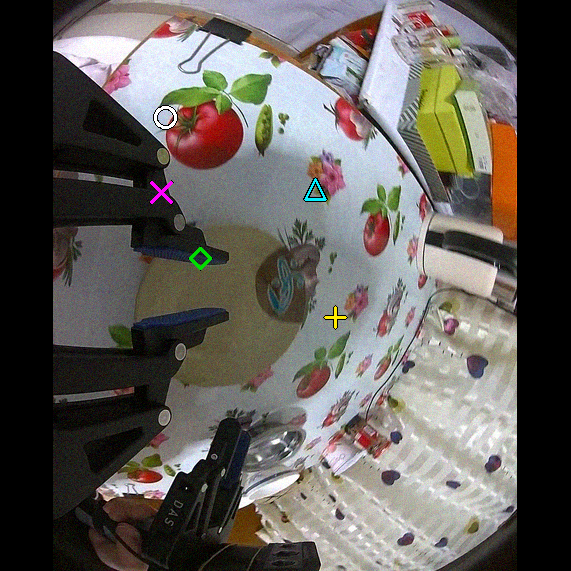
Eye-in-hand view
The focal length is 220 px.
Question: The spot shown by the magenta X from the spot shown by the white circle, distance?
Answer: Roughly 0.126 meters.

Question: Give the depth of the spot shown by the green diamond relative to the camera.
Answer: It's roughly 0.096 meters from the lens.

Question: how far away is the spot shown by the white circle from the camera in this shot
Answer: Somewhere near 0.121 meters.

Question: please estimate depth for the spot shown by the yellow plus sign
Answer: Roughly 0.290 meters.

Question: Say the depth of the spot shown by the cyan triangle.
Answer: The depth is 0.213 meters.

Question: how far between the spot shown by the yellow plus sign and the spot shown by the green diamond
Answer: I'd say 0.233 meters.

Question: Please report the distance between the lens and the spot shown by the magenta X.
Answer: It's 0.065 meters away.

